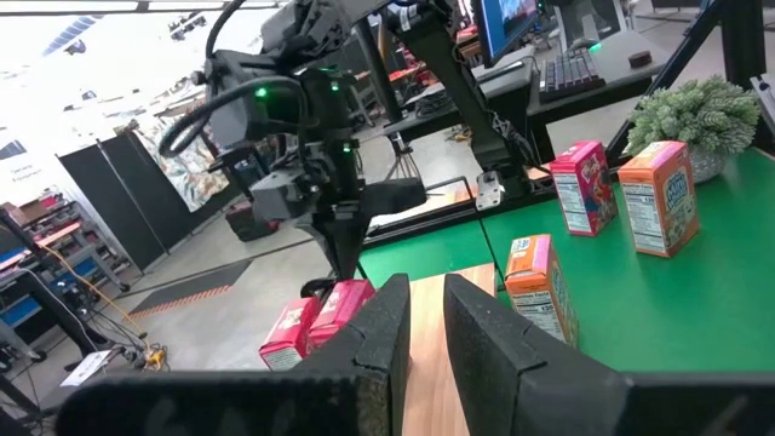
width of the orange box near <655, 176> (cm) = 8.3
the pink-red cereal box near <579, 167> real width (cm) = 8.0
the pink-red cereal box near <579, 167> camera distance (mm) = 541
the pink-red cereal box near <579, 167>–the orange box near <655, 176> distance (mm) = 113
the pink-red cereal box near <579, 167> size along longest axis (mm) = 134
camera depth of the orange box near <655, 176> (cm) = 43.7
